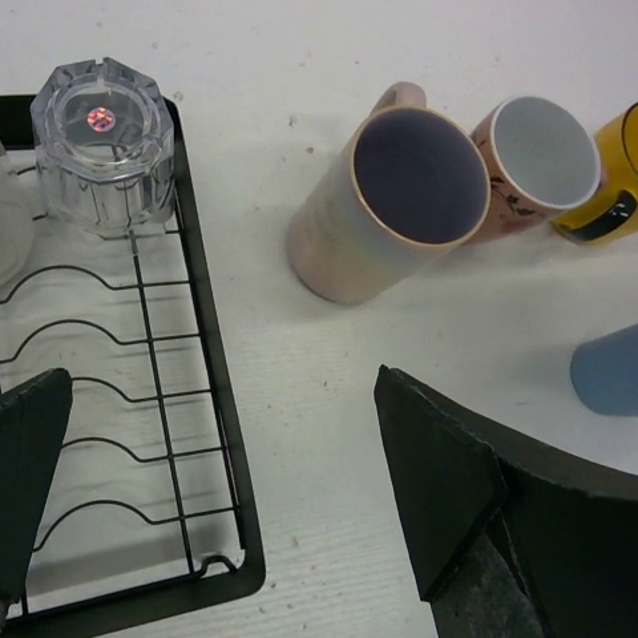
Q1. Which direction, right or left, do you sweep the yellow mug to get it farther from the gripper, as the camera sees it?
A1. right

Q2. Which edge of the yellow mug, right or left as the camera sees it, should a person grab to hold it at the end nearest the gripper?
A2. left

